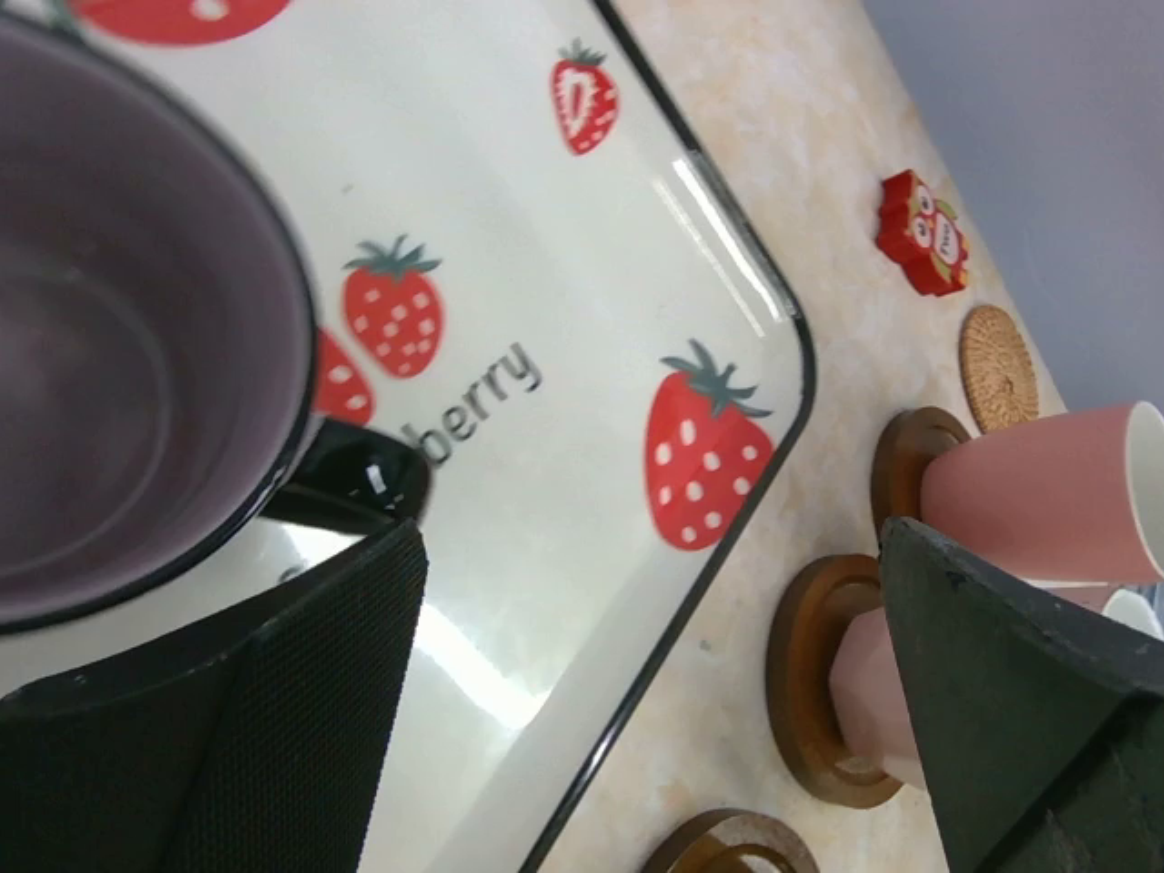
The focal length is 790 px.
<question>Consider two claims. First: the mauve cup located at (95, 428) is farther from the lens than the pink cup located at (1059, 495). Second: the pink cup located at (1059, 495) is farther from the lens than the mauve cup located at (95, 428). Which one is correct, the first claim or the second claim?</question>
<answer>the second claim</answer>
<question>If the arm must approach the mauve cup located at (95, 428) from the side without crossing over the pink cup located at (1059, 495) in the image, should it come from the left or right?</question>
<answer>left</answer>
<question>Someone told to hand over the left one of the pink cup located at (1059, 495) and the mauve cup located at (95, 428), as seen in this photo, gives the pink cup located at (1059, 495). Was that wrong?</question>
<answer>yes</answer>
